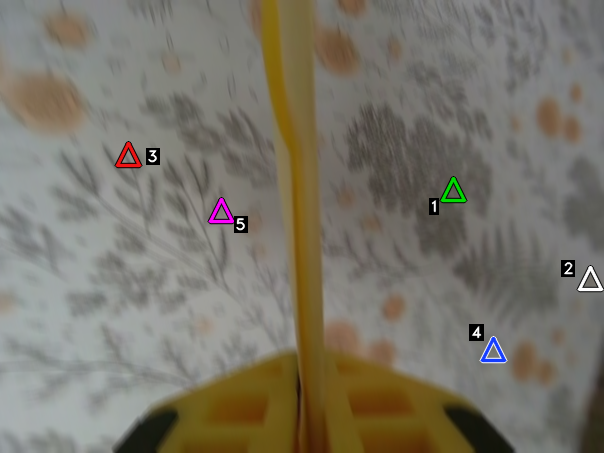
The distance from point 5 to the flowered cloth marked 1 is 19.2 centimetres.
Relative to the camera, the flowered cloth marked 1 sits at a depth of 30.2 centimetres.
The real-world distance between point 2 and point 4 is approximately 16.7 centimetres.
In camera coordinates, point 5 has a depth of 21.8 centimetres.
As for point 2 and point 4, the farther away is point 2.
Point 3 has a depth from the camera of 19.5 centimetres.
